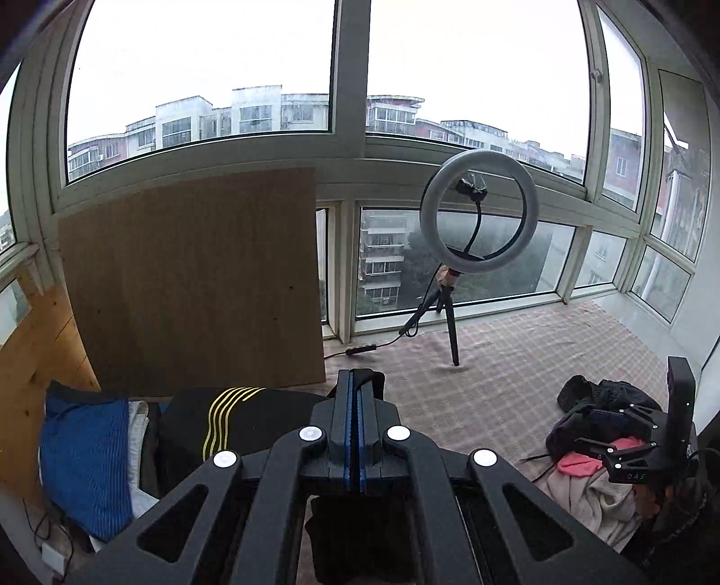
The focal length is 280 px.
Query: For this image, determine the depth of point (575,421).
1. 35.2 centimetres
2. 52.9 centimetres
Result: 1
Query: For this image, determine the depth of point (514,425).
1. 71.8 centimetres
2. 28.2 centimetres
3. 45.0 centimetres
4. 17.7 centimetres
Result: 3
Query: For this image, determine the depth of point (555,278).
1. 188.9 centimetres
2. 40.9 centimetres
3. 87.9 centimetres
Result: 3
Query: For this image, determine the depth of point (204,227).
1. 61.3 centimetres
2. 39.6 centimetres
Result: 2
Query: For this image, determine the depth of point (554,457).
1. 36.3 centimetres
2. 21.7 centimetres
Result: 1
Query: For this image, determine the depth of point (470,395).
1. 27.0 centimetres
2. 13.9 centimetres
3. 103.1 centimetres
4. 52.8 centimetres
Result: 4
